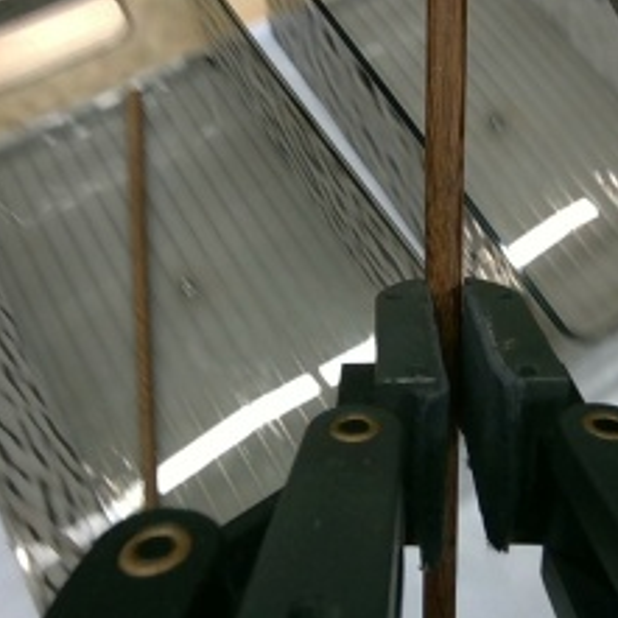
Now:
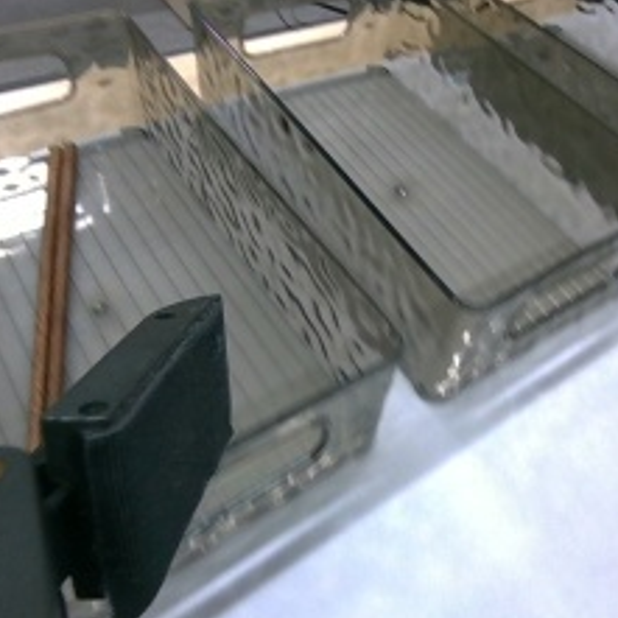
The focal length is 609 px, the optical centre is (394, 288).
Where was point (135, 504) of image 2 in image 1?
on the gripper
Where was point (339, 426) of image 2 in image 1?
hidden
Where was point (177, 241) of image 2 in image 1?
[256, 201]
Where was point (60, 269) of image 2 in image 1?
[143, 245]
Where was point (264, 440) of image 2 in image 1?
hidden
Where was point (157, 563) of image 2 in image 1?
on the gripper
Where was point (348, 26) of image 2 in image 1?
out of view
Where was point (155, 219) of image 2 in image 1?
[231, 173]
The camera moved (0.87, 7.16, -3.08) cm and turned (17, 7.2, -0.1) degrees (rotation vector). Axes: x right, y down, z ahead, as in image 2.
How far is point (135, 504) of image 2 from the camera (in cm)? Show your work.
Same point in image 1: it moves with the camera, so can't triangulate
Estimated depth ≈ 6.8 cm
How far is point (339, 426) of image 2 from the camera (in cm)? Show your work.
Same point in image 1: hidden, so can't triangulate
Estimated depth ≈ 22.6 cm
